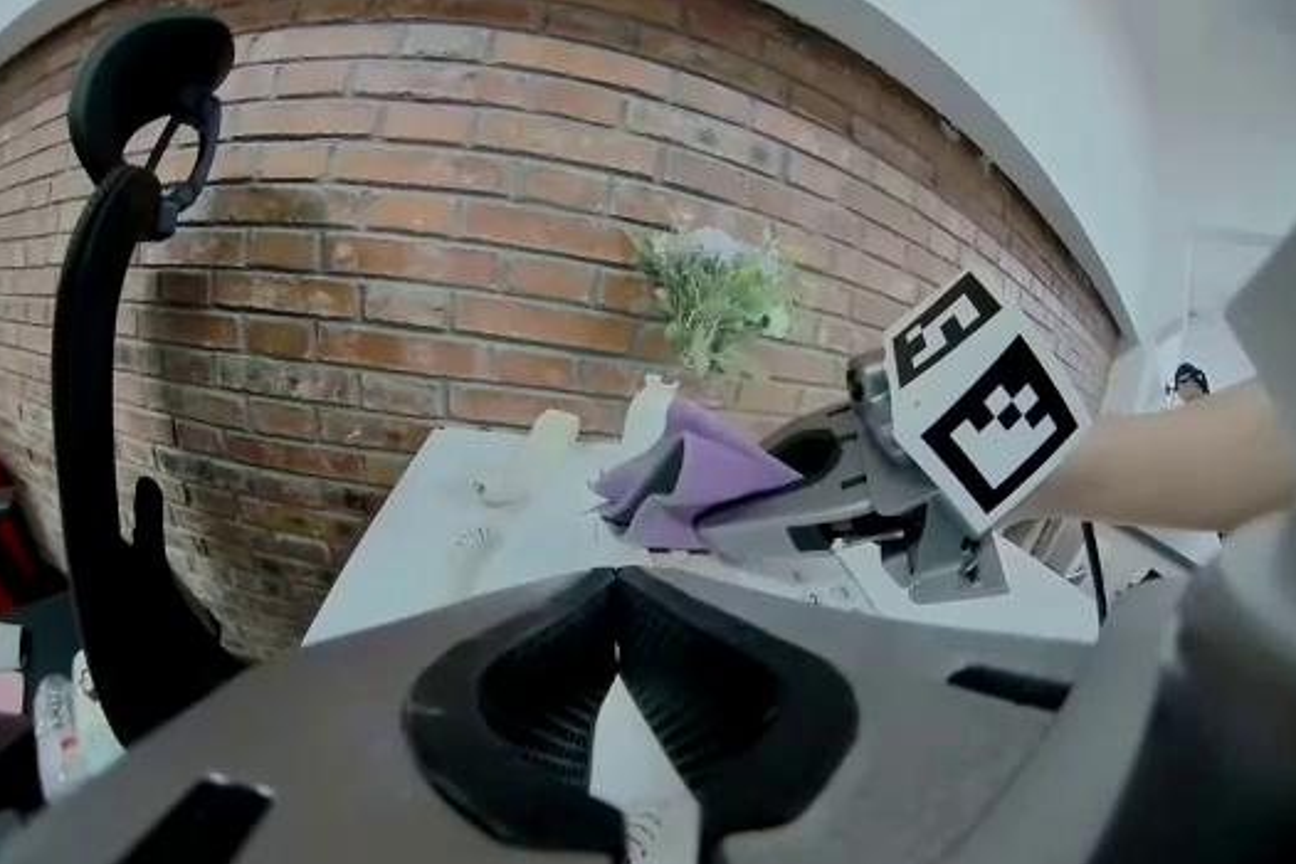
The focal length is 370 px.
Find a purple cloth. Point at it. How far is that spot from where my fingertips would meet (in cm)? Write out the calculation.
Where the fingertips would meet: pixel (632, 558), depth ≈ 11.0 cm
Purple cloth: pixel (699, 467), depth ≈ 19.1 cm
Ahead = object depth - fingertip depth = 19.1 - 11.0 = 8.1 cm
Right of the fingertips ≈ 4.1 cm
Down from the fingertips ≈ -1.1 cm
Straight-line distance = sqrt(ahead^2 + right^2 + down^2) = sqrt(8.1^2 + 4.1^2 + (-1.1)^2) = 9.1 cm
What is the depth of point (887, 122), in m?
0.484
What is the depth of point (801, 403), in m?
0.590
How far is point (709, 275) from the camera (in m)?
0.386
